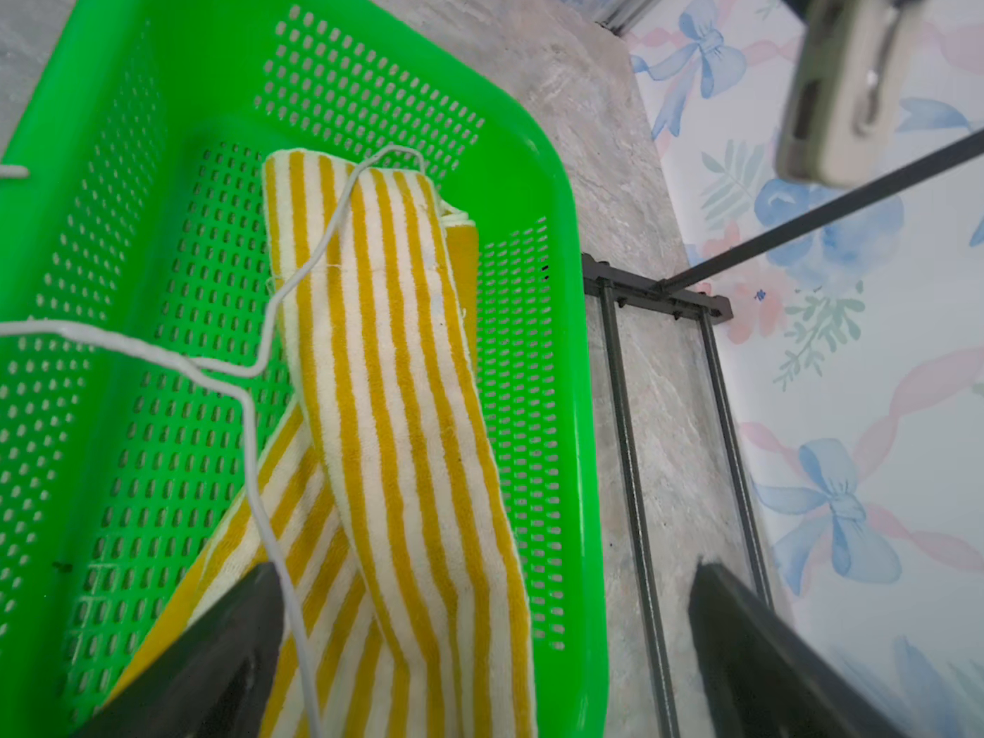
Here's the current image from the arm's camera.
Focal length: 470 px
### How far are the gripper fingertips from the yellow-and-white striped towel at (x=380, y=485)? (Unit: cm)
13.5

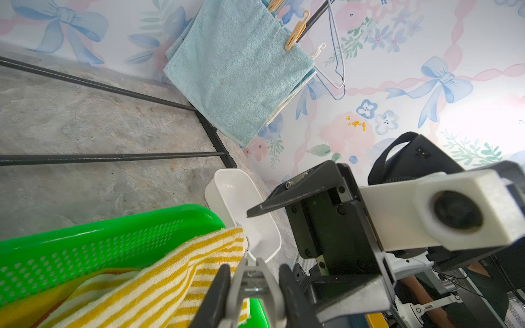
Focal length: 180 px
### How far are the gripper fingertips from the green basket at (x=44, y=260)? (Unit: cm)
21.8

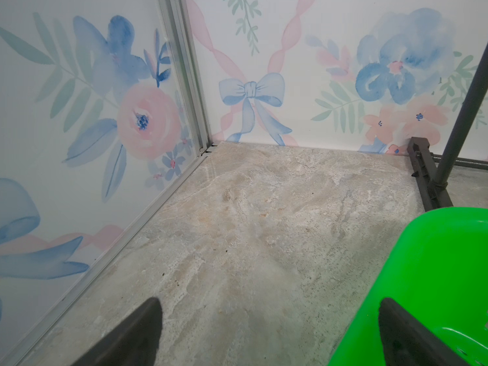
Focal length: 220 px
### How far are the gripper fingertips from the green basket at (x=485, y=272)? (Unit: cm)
16.8

